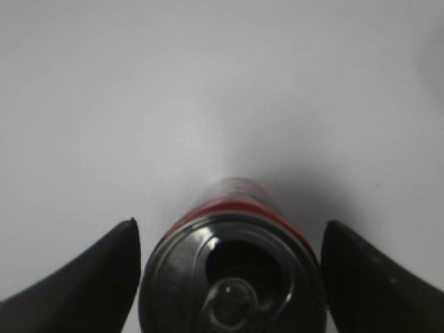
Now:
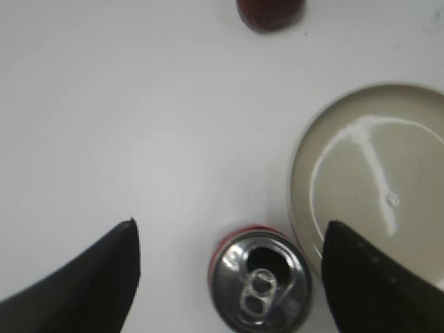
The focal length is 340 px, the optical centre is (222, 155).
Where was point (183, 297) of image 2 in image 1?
out of view
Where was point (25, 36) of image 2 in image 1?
[122, 66]
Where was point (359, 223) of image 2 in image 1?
out of view
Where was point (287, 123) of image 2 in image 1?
out of view
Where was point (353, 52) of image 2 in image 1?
out of view
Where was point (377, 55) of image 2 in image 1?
out of view
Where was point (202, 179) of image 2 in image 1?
hidden
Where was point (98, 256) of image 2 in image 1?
on the gripper
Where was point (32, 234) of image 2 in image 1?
out of view
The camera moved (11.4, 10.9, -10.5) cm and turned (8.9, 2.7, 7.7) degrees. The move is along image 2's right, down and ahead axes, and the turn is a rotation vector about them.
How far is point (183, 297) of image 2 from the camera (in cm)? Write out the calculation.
In image 1: out of view, so can't triangulate
Depth by eye ≈ 31.5 cm
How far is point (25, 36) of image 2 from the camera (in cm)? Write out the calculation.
In image 1: (122, 66)
Lens distortion: small
Corrected for the turn = (122, 66) rotated by (-8.9, -2.7, -7.7) degrees = (100, 135)
Parallax in y = 135 − 36 = 99 px
Pixels from centre = 135 − 155 = -20 px
Depth = (focal length × move down − pixels from centre × move ahead) ÷ parallax = (340 × 10.9 − (-20) × (-10.5)) ÷ 99 = (3706 − 210) ÷ 99 = 3496 ÷ 99 = 35.3 cm
